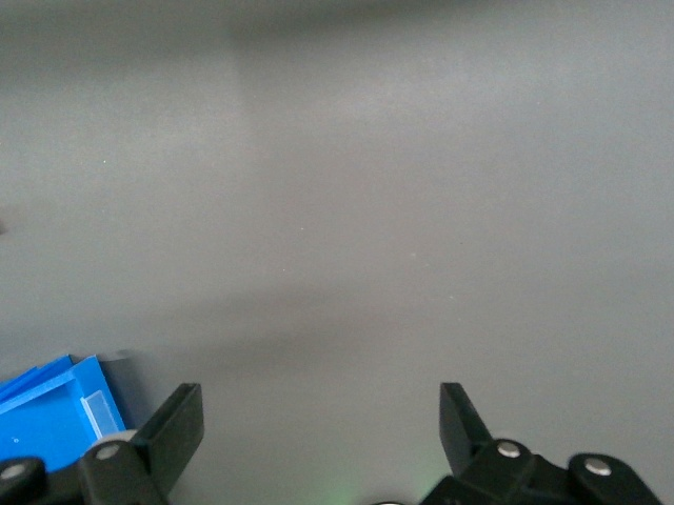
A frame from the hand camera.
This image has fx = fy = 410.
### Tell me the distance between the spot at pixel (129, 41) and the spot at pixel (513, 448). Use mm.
roughly 634 mm

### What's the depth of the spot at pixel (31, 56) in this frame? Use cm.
roughly 54.2 cm

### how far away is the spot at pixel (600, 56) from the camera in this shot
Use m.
roughly 0.527 m

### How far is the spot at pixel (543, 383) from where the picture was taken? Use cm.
roughly 62.6 cm

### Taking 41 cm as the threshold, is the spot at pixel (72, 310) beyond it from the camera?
yes

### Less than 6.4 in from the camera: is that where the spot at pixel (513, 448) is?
yes

